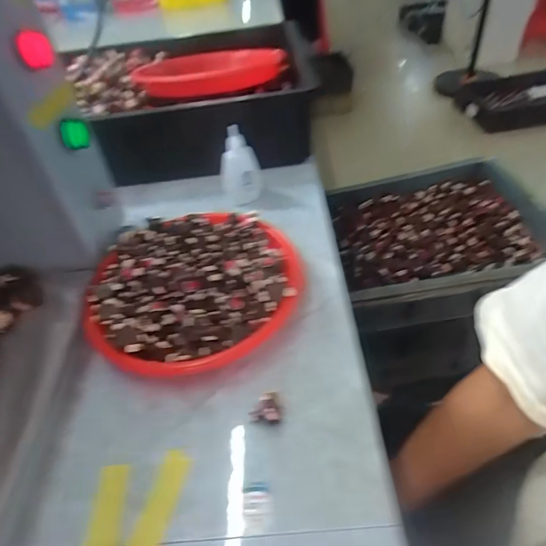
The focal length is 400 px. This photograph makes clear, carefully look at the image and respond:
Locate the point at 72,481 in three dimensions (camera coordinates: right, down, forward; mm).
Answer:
(-138, 143, 273)

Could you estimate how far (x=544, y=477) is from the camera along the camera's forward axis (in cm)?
37.6

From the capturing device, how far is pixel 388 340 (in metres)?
0.88

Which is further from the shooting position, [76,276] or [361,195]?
[361,195]

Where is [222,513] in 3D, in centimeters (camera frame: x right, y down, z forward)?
(-3.2, 15.2, 25.2)

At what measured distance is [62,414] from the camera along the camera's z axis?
30.4cm

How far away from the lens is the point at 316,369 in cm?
31.6

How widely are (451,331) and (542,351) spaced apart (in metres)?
0.64

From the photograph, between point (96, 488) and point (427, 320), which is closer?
point (96, 488)

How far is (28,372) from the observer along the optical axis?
323 mm

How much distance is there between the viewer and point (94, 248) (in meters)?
0.43

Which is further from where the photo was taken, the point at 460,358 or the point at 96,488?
the point at 460,358

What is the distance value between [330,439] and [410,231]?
2.815ft

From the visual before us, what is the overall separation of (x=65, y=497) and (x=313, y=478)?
0.546ft

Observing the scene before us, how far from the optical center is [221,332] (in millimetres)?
320

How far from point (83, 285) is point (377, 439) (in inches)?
11.14

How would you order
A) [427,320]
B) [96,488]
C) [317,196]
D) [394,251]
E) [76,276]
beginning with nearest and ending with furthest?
[96,488] → [76,276] → [317,196] → [427,320] → [394,251]

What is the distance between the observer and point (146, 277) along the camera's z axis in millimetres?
372

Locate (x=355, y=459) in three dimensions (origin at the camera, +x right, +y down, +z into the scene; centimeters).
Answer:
(5.6, 12.5, 26.6)

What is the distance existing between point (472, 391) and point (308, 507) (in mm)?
237

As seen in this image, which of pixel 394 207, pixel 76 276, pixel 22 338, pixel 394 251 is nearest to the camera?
pixel 22 338

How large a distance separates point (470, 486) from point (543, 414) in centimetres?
14.6

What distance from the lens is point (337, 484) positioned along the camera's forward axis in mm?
256
